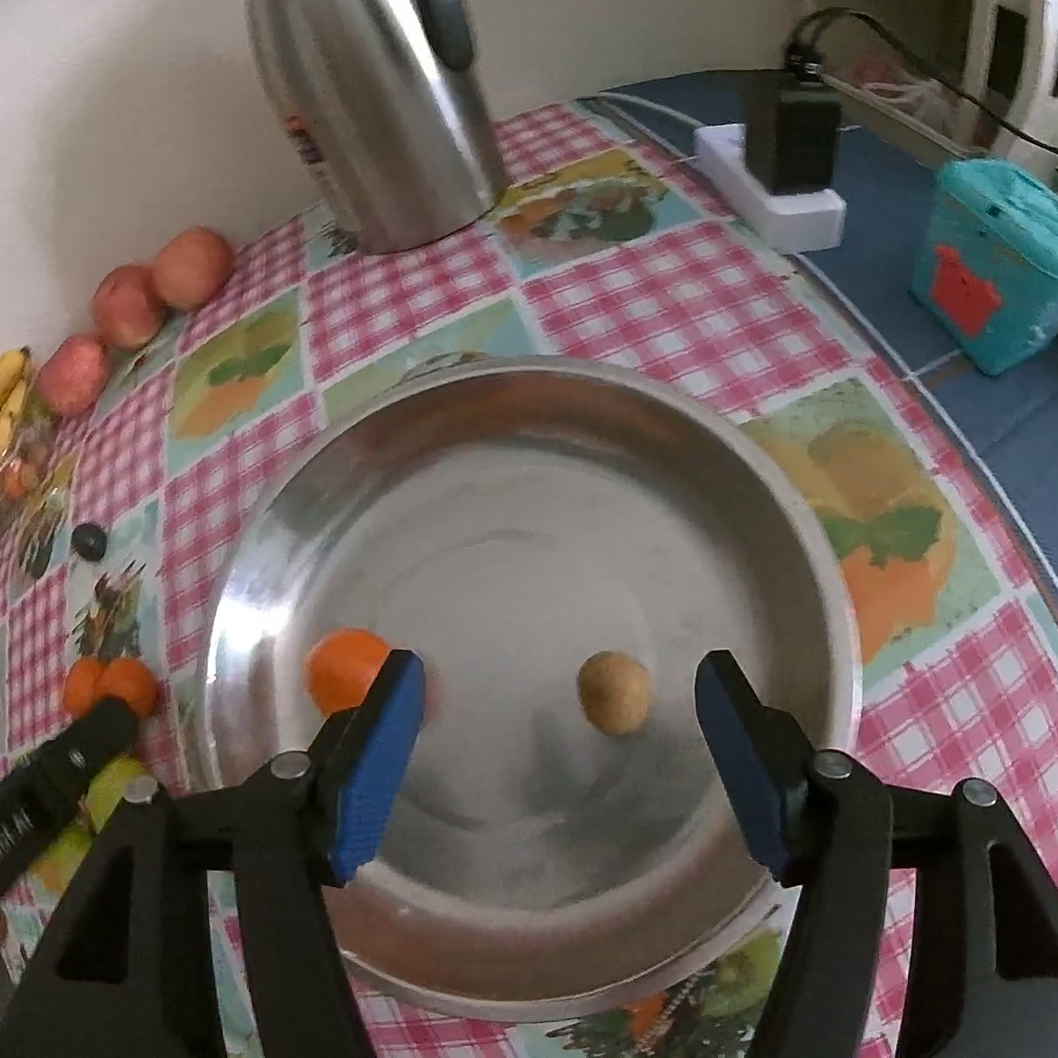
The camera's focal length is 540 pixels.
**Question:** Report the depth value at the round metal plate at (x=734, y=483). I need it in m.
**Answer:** 0.173 m

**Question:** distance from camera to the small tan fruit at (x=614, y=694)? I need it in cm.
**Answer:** 16.0 cm

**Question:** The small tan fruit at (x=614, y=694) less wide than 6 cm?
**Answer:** Yes

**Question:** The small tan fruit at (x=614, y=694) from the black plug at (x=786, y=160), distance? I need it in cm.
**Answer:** 25.9 cm

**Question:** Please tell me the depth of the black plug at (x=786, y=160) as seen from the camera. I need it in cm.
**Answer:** 20.5 cm

